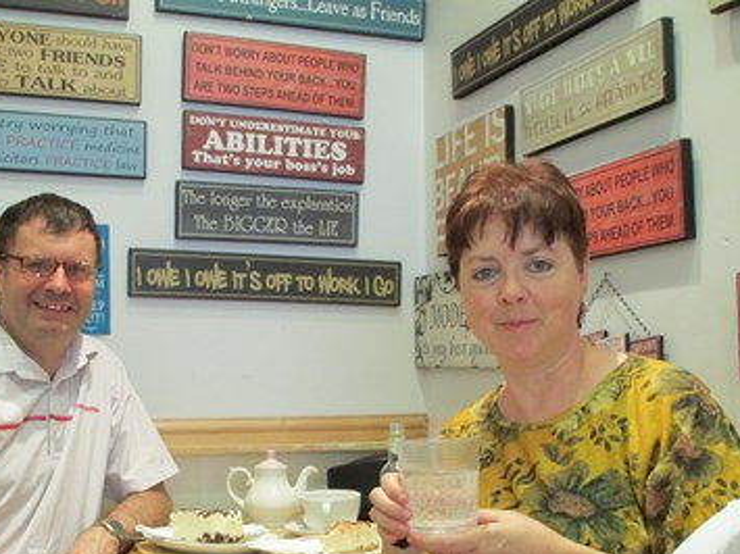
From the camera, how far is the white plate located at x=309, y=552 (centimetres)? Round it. around 186 centimetres
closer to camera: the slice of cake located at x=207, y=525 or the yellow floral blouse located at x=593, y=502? the yellow floral blouse
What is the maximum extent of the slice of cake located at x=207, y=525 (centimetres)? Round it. around 11 centimetres
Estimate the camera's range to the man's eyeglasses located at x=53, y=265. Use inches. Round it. around 84 inches
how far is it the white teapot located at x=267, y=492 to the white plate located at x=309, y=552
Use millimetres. around 293 millimetres
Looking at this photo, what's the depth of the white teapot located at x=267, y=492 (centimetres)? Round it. around 214 centimetres
